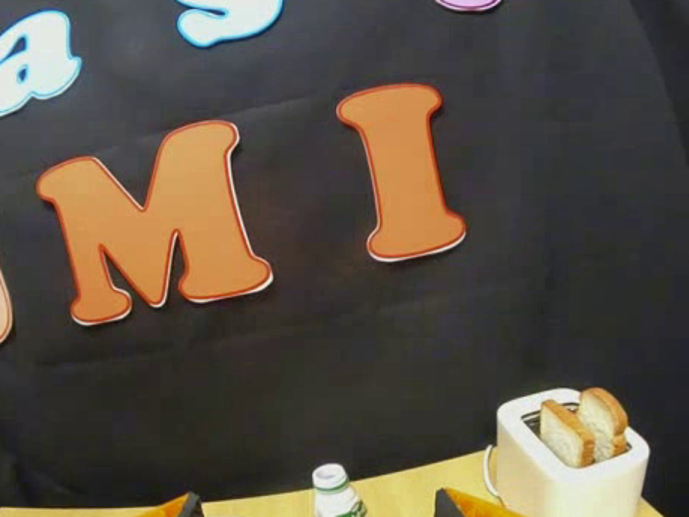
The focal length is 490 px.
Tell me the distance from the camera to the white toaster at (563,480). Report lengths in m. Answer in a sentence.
It's 0.381 m away.

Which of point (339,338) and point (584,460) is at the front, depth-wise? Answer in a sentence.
It looks like point (584,460) is nearer.

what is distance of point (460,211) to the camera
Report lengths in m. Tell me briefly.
About 0.764 m from the camera.

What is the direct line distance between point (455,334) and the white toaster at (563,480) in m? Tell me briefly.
About 0.416 m apart.

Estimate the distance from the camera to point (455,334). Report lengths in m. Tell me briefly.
0.785 m, roughly.

